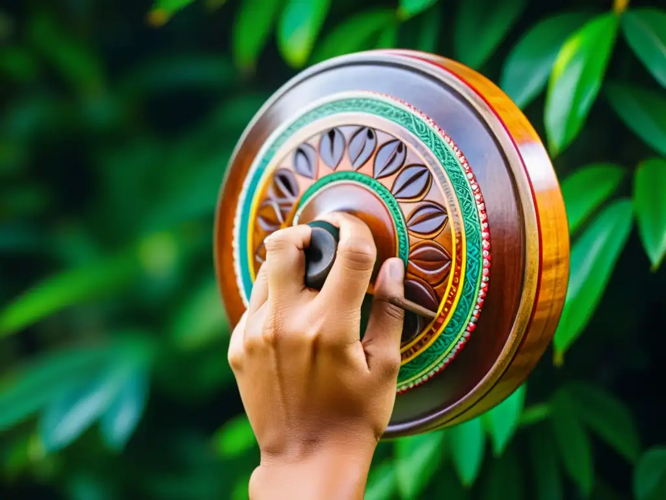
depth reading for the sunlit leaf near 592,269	74.3 centimeters
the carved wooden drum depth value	61.8 centimeters
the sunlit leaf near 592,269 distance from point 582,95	12.1 centimeters
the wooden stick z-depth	60.7 centimeters
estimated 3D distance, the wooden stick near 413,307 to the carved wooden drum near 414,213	5.5 centimeters
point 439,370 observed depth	62.3 centimeters
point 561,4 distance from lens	93.1 centimeters
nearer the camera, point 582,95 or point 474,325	point 474,325
